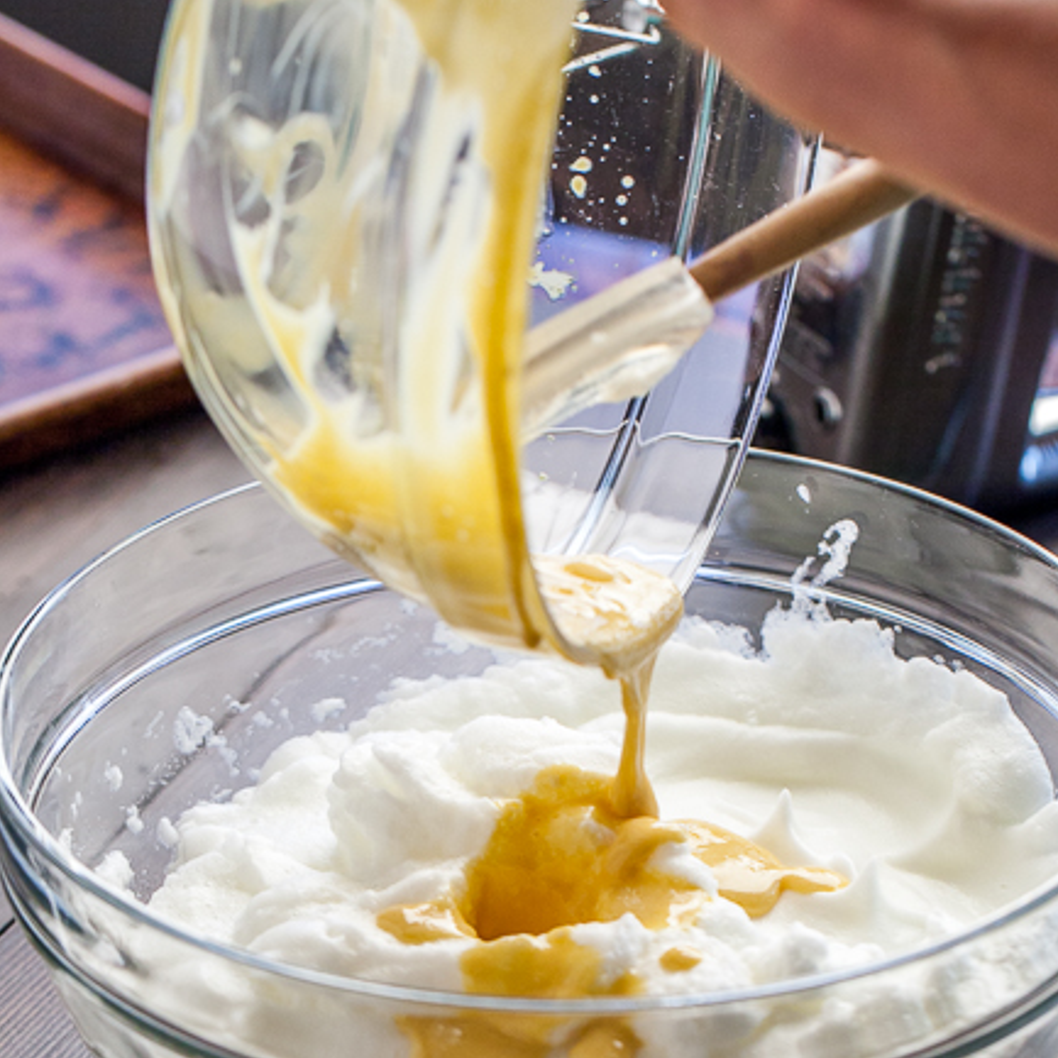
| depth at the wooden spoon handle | 68.7 cm. |
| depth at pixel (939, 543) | 81.4 cm. |
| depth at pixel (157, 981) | 62.9 cm. |
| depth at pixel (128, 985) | 63.2 cm. |
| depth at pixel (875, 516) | 82.9 cm. |
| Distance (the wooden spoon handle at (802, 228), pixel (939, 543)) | 15.0 cm. |
